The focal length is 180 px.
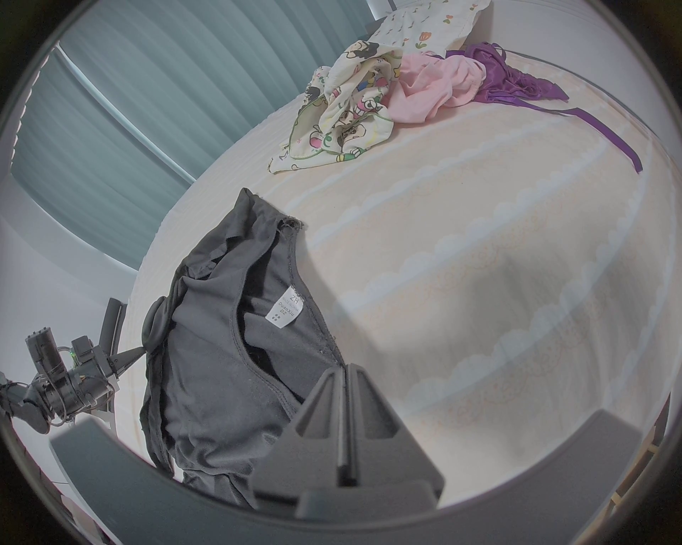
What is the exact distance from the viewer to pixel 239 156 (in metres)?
0.553

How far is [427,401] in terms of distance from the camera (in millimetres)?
88

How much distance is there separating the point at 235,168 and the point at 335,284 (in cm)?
57.2

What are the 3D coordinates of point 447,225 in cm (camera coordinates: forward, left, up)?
(12.7, -8.2, 3.7)

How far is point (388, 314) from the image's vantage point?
0.121 meters

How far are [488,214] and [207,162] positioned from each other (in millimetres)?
1742

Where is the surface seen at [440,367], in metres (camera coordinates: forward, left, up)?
(0.093, -0.059, -0.056)

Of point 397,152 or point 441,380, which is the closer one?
point 441,380

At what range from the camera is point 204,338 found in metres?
0.175

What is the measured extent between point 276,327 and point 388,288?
0.089 m

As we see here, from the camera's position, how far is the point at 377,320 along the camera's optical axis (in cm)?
12.2

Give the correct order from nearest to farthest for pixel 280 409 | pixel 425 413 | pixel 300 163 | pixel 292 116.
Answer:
pixel 425 413, pixel 280 409, pixel 300 163, pixel 292 116

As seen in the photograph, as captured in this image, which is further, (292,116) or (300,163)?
(292,116)

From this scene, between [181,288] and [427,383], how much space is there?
1.098ft

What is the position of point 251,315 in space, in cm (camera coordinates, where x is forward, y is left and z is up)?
(14.8, 7.7, -3.7)

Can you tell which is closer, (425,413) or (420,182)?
(425,413)

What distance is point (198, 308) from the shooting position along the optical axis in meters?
0.201

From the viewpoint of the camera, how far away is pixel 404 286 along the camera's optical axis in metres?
0.124

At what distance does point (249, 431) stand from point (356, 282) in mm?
149

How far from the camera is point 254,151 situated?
470 millimetres

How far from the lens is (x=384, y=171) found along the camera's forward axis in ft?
0.594

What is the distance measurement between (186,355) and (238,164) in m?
0.564

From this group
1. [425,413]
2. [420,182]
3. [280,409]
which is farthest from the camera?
[420,182]
